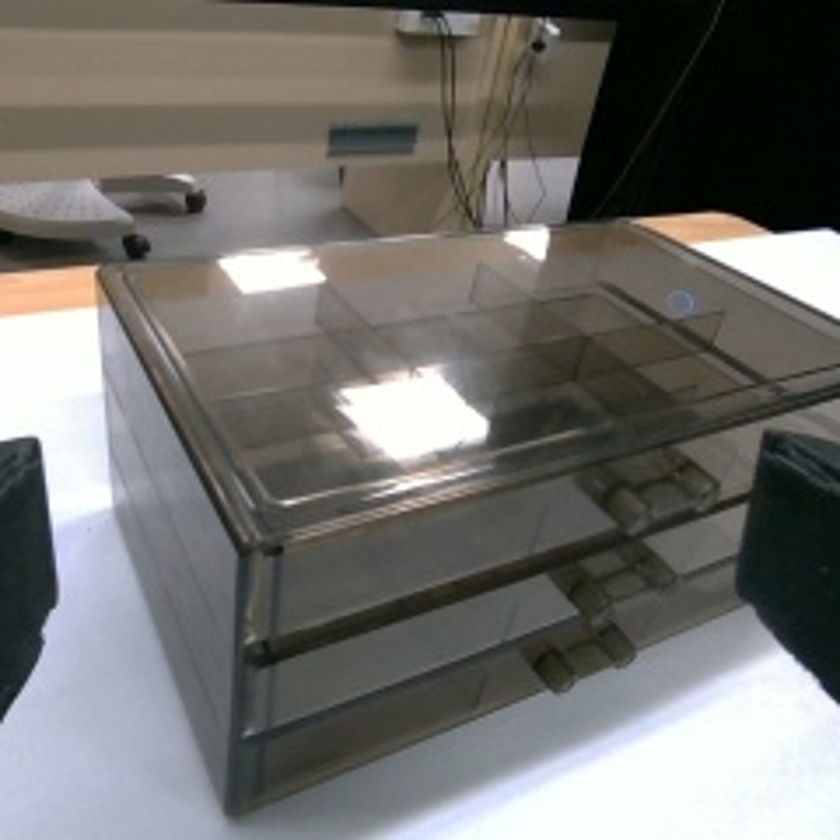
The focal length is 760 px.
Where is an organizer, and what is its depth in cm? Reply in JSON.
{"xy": [449, 509], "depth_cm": 16.9}
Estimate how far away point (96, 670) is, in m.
0.237
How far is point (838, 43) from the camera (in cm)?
115.0
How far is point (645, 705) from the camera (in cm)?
24.9
